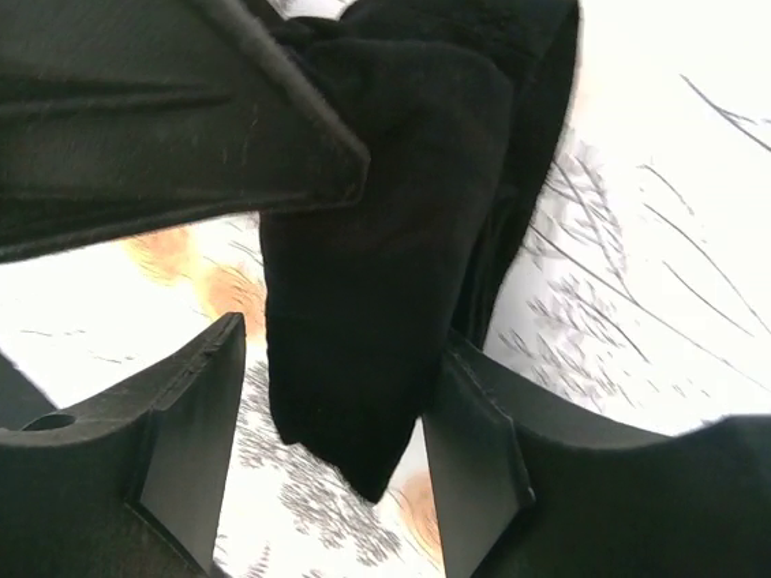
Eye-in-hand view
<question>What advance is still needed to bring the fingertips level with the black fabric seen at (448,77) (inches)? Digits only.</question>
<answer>0.5</answer>
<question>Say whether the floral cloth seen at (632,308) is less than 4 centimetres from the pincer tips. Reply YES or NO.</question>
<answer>NO.</answer>
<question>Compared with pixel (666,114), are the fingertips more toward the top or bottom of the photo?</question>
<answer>Bottom.</answer>
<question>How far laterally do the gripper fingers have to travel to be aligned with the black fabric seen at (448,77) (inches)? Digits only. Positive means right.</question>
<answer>+0.9</answer>
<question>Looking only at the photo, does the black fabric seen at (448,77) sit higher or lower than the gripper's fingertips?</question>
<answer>Higher.</answer>
